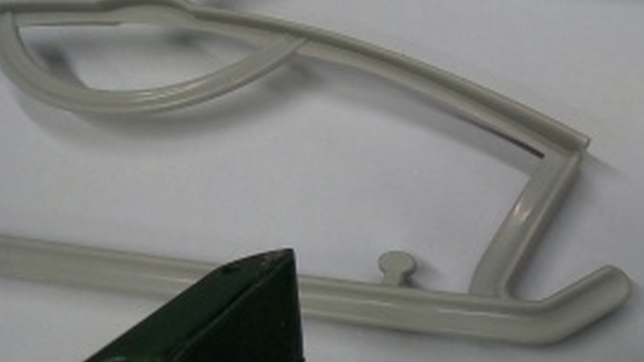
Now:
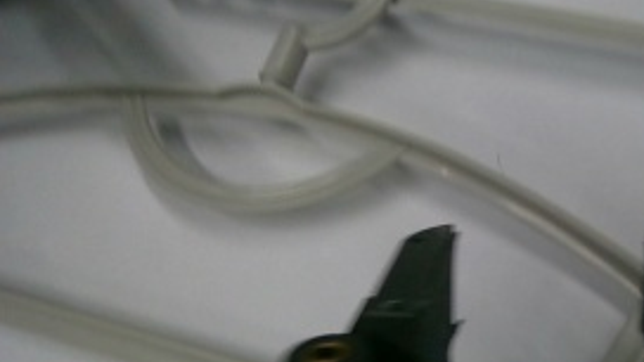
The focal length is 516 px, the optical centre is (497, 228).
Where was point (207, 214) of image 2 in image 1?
[92, 128]
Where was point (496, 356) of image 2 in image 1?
[402, 224]
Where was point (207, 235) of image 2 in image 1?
[91, 147]
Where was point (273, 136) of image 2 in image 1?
[168, 54]
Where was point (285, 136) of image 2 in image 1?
[181, 53]
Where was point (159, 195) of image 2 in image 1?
[38, 115]
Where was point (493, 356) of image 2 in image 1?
[399, 224]
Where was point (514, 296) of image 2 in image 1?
[421, 170]
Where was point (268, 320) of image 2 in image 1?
[157, 217]
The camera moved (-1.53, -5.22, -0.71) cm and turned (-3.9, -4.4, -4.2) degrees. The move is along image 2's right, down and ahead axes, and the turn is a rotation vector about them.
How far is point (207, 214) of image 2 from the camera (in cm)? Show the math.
Match in image 1: (92, 128)
Lens distortion: small
Corrected for the turn = (92, 128) rotated by (3.9, 4.4, 4.2) degrees = (156, 70)
Shift in y = 70 − 214 = -144 px
Pixels from centre = 70 − 228 = -158 px
Depth = (focal length × move down − pixels from centre × move ahead) / shift = (516 × (-5.22) − (-158) × (-0.71)) / (-144) = (-2693.52 − 112.18) / (-144) = -2805.7 / (-144) = 19.5 cm
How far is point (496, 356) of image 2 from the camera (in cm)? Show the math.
Match in image 1: (402, 224)
Lens distortion: small
Corrected for the turn = (402, 224) rotated by (3.9, 4.4, 4.2) degrees = (444, 184)
Shift in y = 184 − 356 = -172 px
Pixels from centre = 184 − 228 = -44 px
Depth = (focal length × move down − pixels from centre × move ahead) / shift = (516 × (-5.22) − (-44) × (-0.71)) / (-172) = (-2693.52 − 31.24) / (-172) = -2724.76 / (-172) = 15.8 cm
